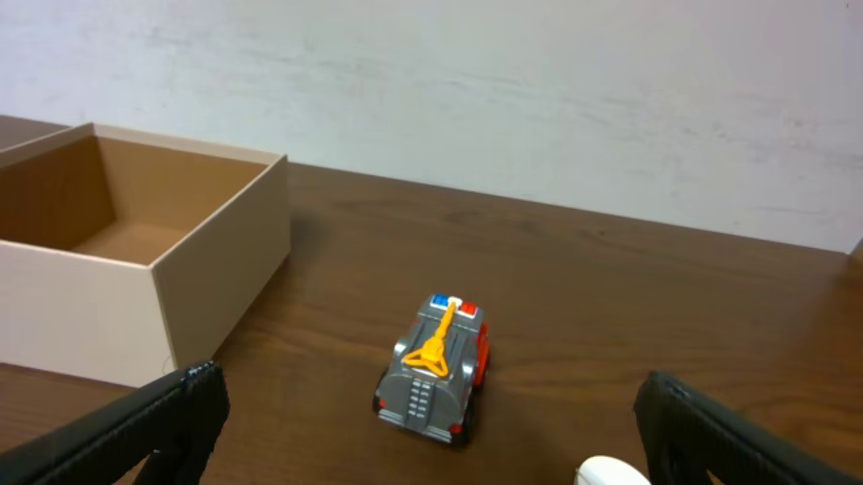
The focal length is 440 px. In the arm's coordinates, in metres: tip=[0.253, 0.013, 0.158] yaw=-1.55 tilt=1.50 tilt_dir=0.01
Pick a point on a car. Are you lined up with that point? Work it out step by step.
Car: at (433, 377)
Spot straight below the gripper: below the image
Gap right in the image ≈ 0.010 m
Gap up in the image ≈ 0.106 m
Image right, in the arm's axes = (cos(yaw), sin(yaw)) = (cos(-1.55), sin(-1.55)) = (0.021, -1.000)
Image up, in the arm's axes = (-sin(yaw), cos(yaw)) = (1.000, 0.021)
Move = gap right × image right + gap up × image up = 0.010 × (0.021, -1.000) + 0.106 × (1.000, 0.021) = (0.106, -0.008) m
Target = tip + move = (0.253, 0.013) + (0.106, -0.008) = (0.359, 0.005) m
Distance to move = √(0.106² + (-0.008)²) = 0.106 m
Lined up (within 0.02 m)? 0.106 ≥ 0.02, so no
